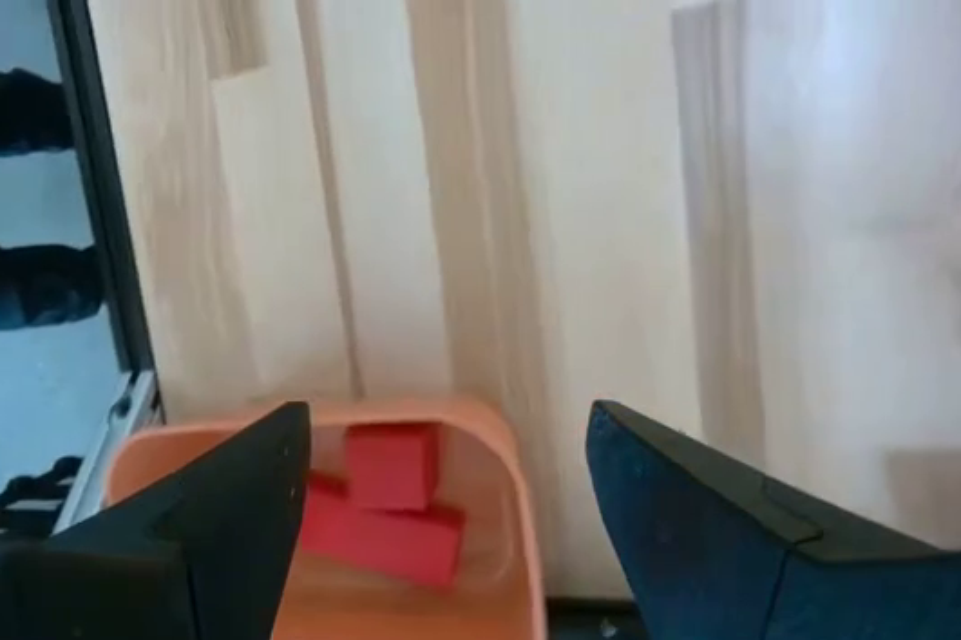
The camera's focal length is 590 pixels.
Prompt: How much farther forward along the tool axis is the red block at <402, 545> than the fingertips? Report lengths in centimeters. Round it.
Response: 9

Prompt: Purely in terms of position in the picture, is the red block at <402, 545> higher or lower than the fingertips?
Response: lower

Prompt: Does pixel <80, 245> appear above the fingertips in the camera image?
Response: yes

